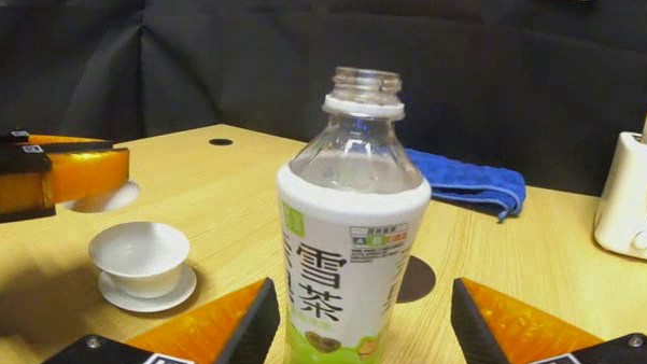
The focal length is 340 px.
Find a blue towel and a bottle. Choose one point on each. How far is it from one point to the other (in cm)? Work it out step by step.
Blue towel: pixel (468, 183), depth ≈ 49.3 cm
Bottle: pixel (353, 185), depth ≈ 11.3 cm
Offset across the image ≈ 17.0 cm
Depth offset = 49.3 − 11.3 = 38.0 cm
Total distance = √(offset across the image² + depth offset²) = √(17.0² + 38.0²) = 41.6 cm
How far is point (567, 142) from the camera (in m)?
0.50
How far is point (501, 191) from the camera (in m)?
0.46
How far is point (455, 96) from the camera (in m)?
0.56
